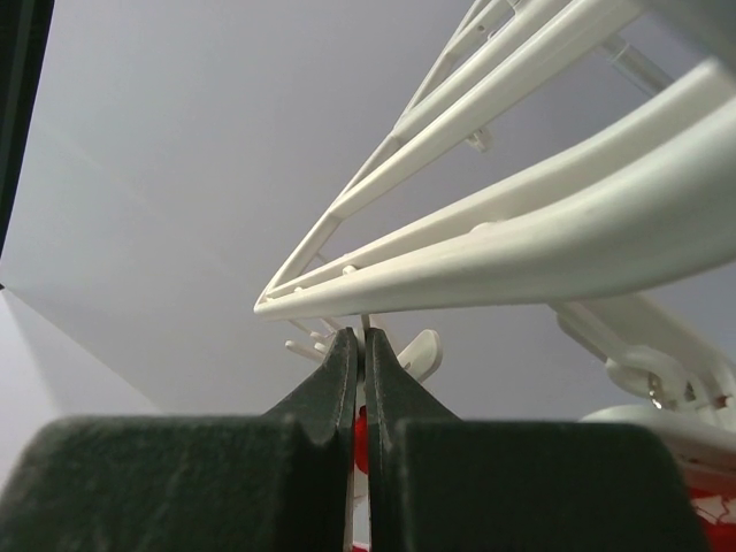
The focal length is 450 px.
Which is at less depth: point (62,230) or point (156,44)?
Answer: That's point (156,44).
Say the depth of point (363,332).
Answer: About 5.4 inches.
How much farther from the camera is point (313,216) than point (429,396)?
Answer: by 20.7 inches
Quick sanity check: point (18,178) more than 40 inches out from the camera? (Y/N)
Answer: N
